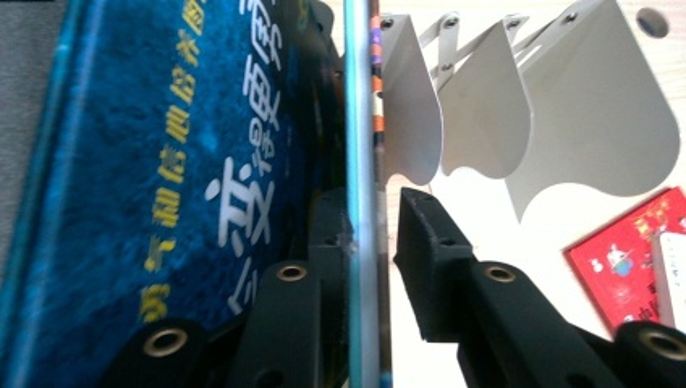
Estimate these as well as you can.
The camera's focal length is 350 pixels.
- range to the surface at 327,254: 0.08 meters
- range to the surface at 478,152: 0.29 meters
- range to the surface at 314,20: 0.20 meters
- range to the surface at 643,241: 0.38 meters
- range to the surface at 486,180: 0.38 meters
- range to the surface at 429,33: 0.24 meters
